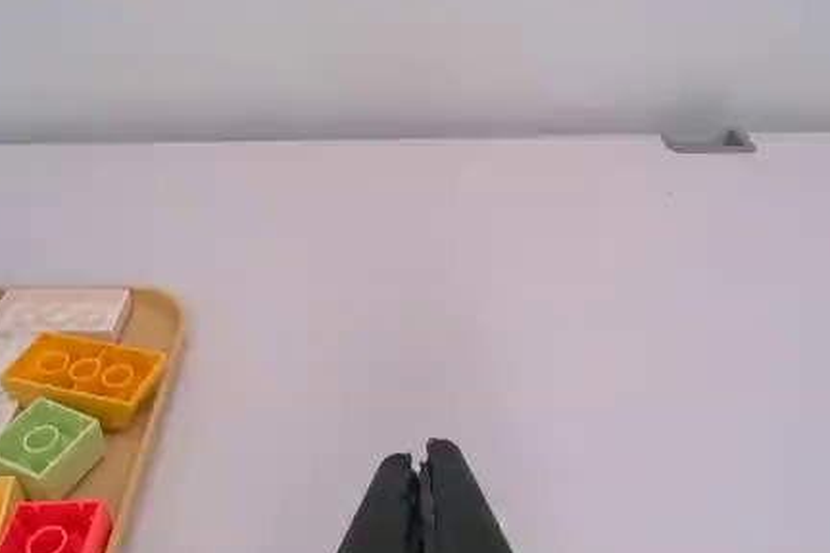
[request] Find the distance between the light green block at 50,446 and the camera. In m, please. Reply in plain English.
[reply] It's 0.30 meters away.
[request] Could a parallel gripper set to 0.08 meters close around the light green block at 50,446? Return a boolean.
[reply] True
